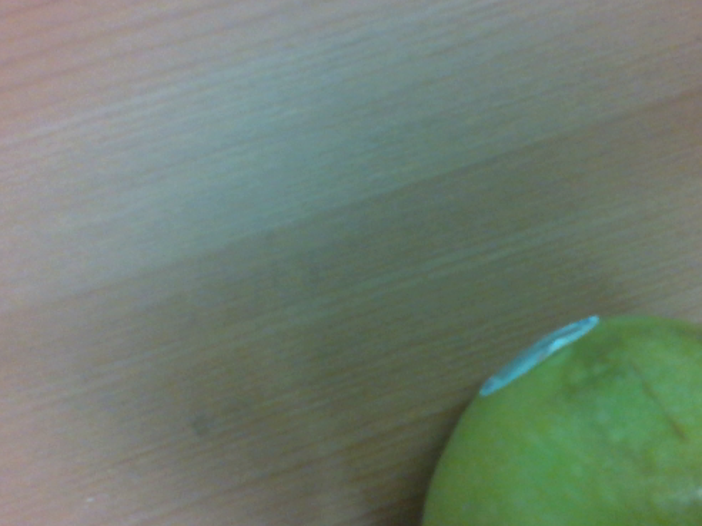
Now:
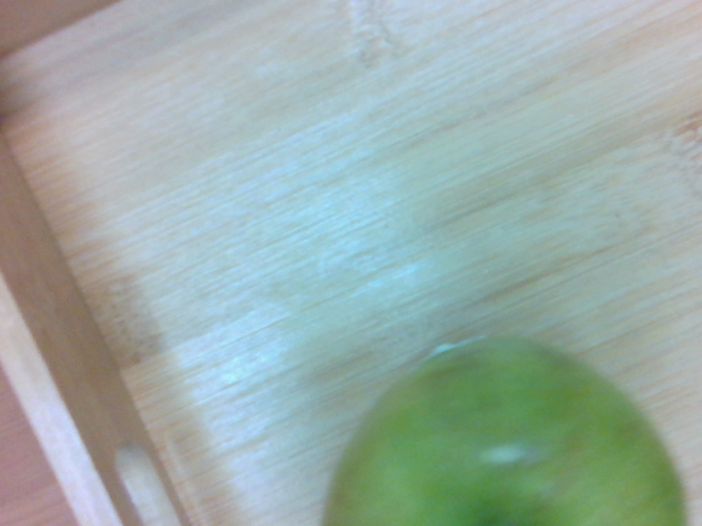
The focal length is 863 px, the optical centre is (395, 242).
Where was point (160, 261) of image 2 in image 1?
out of view
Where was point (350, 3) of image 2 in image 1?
out of view
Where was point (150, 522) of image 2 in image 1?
out of view
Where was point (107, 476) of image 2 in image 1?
out of view
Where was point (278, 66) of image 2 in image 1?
out of view
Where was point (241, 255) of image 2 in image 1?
out of view
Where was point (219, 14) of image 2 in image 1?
out of view
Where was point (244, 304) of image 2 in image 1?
out of view
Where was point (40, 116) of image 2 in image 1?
out of view
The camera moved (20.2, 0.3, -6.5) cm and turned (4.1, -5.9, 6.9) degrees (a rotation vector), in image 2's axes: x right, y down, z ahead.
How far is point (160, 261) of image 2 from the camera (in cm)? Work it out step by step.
Match in image 1: out of view, so can't triangulate
Estimated depth ≈ 19.9 cm
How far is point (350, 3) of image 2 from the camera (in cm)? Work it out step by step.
Match in image 1: out of view, so can't triangulate
Estimated depth ≈ 19.6 cm
